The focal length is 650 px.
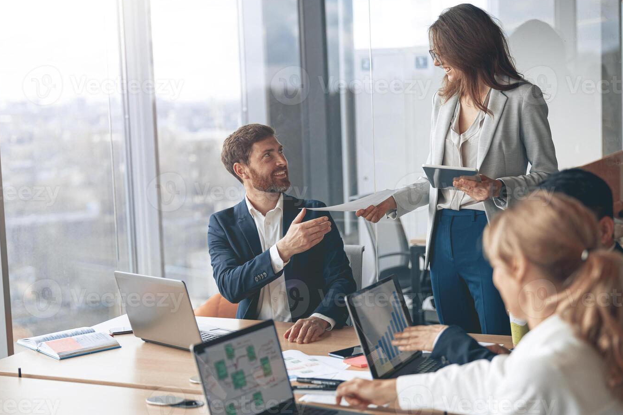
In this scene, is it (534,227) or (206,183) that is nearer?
(534,227)

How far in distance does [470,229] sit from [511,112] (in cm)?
44

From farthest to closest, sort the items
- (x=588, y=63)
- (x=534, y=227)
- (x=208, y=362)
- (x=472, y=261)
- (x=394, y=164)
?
(x=394, y=164) → (x=588, y=63) → (x=472, y=261) → (x=208, y=362) → (x=534, y=227)

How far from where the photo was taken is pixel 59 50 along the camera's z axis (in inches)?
148

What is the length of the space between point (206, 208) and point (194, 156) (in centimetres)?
39

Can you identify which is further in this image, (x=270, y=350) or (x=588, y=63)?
(x=588, y=63)

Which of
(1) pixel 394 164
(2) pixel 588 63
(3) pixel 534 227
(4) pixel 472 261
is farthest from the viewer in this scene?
(1) pixel 394 164

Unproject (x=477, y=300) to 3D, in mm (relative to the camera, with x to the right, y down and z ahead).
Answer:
(590, 330, 2315)

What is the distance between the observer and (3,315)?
10.7 feet

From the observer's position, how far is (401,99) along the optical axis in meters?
3.95

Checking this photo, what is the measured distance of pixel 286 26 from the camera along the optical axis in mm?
4412

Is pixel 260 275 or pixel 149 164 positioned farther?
pixel 149 164

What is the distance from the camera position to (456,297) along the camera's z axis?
238cm

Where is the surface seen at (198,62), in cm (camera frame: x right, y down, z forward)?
(-79, -101, 456)

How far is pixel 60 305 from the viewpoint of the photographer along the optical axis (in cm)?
378

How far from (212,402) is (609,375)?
0.75 meters

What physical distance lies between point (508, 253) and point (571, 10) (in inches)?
109

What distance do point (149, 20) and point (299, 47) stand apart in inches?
40.2

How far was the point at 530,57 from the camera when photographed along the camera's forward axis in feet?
11.6

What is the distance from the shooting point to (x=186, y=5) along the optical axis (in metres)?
4.52

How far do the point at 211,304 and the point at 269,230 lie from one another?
2.67ft

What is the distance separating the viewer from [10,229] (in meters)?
3.43

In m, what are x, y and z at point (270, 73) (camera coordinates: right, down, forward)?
(-0.28, -0.92, 4.50)
